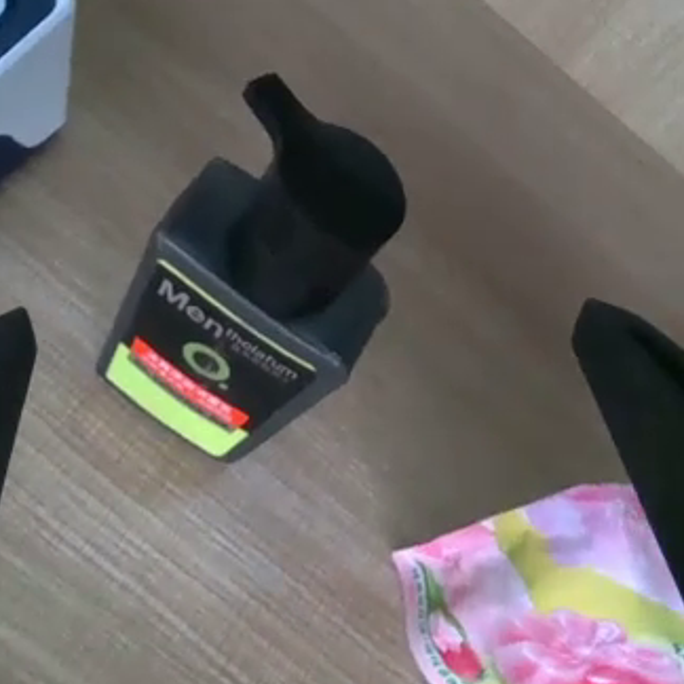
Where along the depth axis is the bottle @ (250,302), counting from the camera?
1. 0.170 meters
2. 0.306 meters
1
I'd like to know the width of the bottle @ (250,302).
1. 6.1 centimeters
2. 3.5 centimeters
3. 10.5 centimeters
1
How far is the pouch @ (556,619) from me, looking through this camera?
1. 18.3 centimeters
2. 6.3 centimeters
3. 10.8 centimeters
1
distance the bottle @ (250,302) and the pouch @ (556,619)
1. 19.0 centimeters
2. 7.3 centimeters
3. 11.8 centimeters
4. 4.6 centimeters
3
